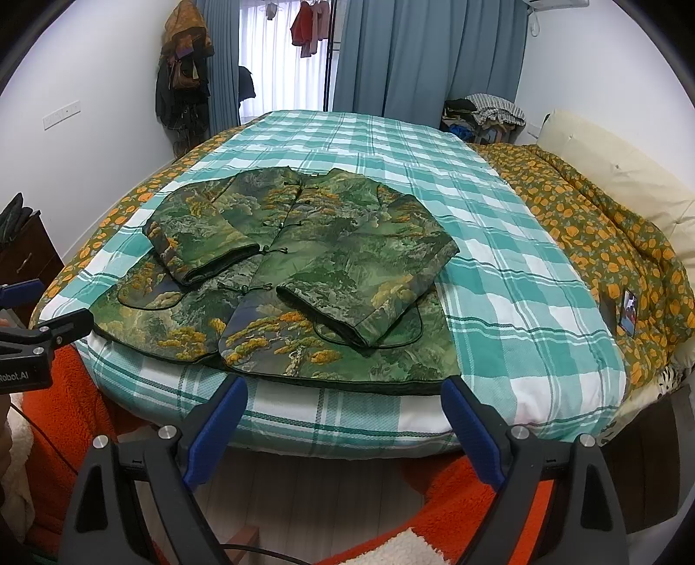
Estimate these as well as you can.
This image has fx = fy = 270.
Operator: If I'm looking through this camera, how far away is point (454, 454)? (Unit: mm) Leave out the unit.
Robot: 327
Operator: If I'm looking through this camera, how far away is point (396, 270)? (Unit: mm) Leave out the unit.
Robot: 385
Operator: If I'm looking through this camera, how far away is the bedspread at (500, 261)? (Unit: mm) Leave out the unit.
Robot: 540
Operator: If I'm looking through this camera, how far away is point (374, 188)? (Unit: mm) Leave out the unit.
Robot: 632
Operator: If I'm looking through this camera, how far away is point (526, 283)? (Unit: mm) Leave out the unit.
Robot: 493
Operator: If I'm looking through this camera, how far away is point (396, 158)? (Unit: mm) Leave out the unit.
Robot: 942
